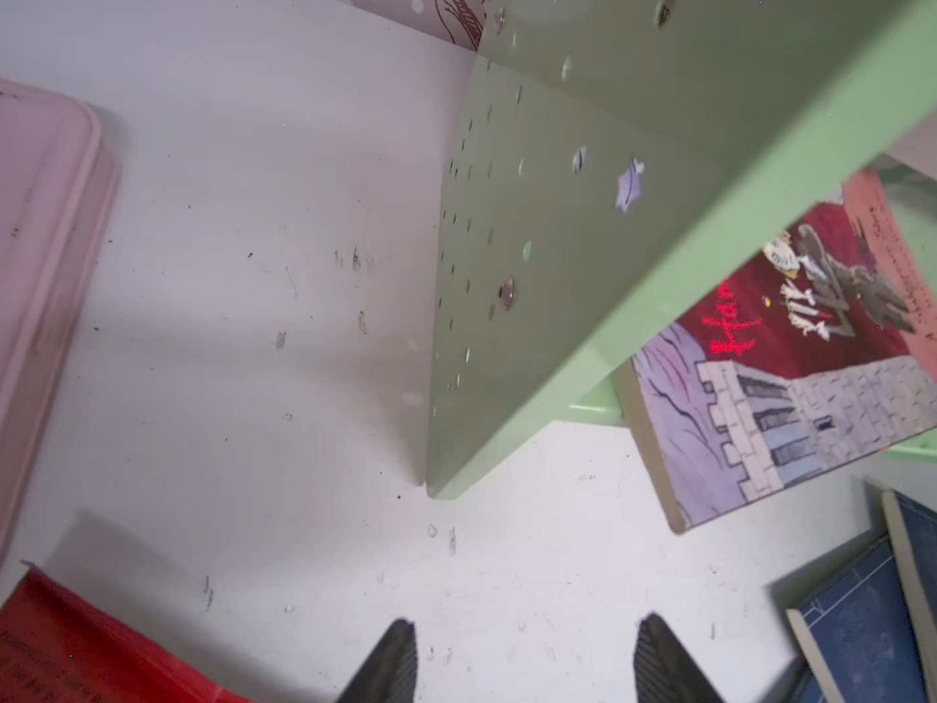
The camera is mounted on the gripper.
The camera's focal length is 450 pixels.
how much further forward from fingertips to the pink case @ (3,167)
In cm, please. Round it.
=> 13 cm
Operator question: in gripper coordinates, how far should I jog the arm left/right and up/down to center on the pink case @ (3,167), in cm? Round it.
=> Left: 20 cm / up: 8 cm
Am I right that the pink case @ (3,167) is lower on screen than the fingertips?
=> No
